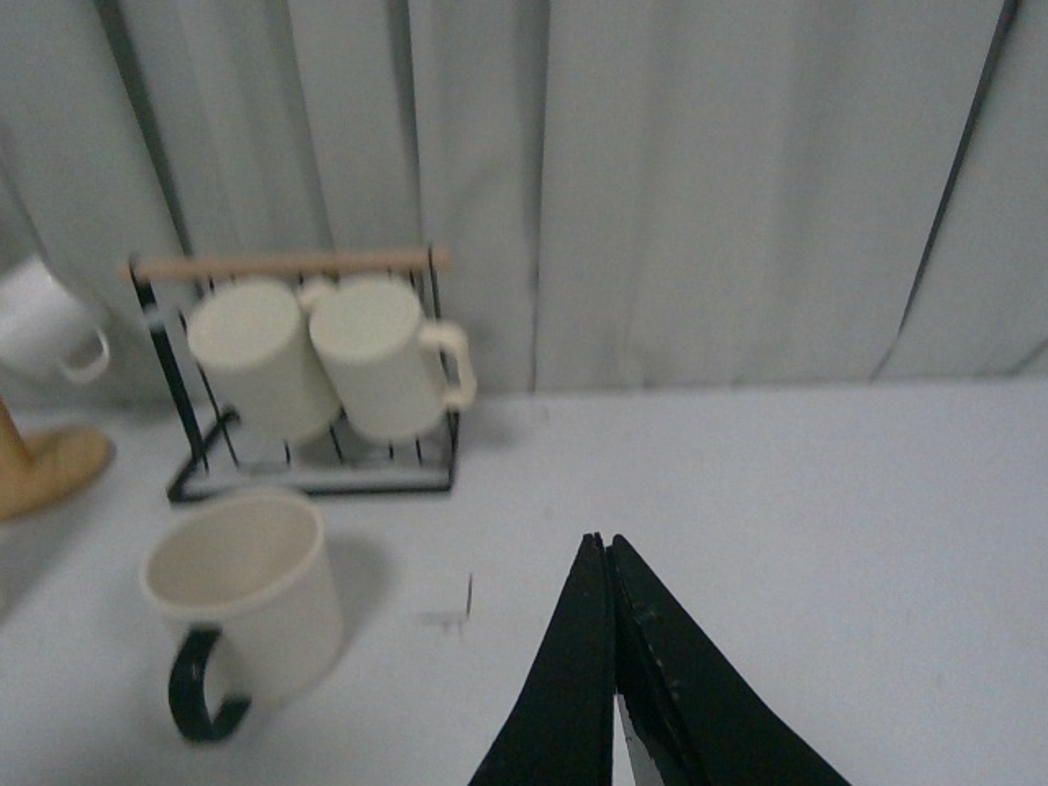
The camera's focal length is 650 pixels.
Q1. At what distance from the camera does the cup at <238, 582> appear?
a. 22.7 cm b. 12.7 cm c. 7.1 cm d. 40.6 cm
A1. d

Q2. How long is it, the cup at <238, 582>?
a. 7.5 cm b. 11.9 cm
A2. b

